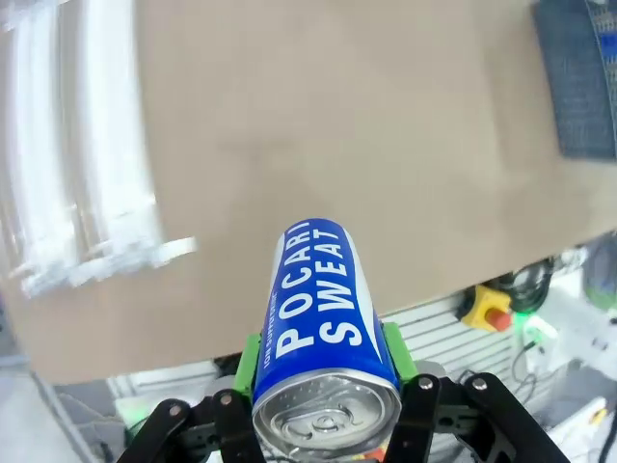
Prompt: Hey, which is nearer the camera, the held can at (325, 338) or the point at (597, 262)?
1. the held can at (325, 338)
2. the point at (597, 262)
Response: 1

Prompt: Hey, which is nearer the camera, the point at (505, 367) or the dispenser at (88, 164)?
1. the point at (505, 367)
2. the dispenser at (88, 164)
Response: 2

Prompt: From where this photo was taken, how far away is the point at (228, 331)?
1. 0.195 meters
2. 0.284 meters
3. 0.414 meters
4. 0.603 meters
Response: 3

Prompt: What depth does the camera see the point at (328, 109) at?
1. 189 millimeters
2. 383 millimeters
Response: 2

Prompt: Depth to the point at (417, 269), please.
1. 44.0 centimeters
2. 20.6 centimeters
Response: 1

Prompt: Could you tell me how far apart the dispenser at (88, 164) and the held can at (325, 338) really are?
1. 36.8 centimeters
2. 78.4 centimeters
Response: 1

